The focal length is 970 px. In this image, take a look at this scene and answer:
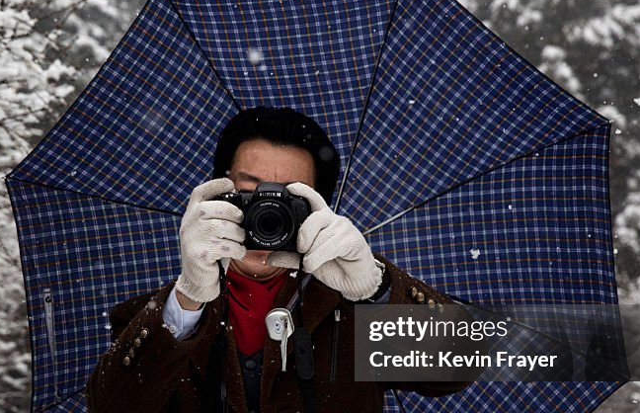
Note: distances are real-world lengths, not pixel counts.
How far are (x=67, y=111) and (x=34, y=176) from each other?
0.73ft

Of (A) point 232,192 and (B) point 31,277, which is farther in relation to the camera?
(B) point 31,277

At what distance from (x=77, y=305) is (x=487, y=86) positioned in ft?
4.56

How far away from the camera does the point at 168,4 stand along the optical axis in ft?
9.57

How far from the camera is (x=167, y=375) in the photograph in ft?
6.88

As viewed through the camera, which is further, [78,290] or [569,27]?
[569,27]

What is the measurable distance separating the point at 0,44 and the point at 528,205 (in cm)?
415

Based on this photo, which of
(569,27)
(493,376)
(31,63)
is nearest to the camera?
(493,376)

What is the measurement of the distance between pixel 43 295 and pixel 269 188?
3.70ft

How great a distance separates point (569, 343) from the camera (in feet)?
9.32

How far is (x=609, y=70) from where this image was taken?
20.3 m

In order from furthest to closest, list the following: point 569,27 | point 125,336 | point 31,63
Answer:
point 569,27
point 31,63
point 125,336

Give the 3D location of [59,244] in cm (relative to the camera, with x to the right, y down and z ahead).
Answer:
(-80, 12, 295)

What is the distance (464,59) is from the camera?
9.30 feet

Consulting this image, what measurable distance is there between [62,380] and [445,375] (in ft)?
3.95

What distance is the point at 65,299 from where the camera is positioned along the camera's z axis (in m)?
2.95

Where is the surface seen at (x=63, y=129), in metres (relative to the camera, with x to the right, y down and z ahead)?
(-0.77, -0.23, 2.90)

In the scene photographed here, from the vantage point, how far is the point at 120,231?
9.86 feet

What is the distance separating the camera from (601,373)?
283 centimetres

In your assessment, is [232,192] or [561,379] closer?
[232,192]

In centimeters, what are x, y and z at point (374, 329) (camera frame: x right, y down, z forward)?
(13, 28, 226)

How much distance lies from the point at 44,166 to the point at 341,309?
112 centimetres

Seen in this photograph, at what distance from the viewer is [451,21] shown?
9.25 feet
